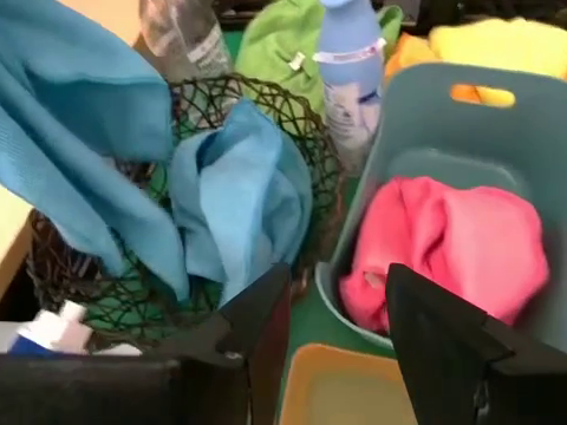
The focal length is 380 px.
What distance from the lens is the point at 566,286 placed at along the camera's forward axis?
280 mm

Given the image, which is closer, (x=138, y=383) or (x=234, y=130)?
(x=138, y=383)

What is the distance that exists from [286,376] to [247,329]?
1.015ft

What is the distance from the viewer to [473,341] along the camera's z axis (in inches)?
2.44

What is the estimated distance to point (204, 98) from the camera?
0.476 metres

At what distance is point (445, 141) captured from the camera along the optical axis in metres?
0.442

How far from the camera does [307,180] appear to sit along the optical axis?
1.348 feet

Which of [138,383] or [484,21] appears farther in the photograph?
[484,21]

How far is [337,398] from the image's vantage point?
1.164ft

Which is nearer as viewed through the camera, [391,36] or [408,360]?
[408,360]

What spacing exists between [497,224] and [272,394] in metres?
0.268

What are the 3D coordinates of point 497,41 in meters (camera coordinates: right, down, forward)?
(0.271, -0.216, 0.474)

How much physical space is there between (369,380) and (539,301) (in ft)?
0.537

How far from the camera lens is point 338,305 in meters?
0.305

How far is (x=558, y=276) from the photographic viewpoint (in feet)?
0.973

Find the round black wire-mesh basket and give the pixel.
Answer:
[302,141]

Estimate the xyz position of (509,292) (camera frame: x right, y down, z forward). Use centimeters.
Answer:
(16.7, 5.9, 27.5)

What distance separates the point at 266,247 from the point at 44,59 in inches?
8.98
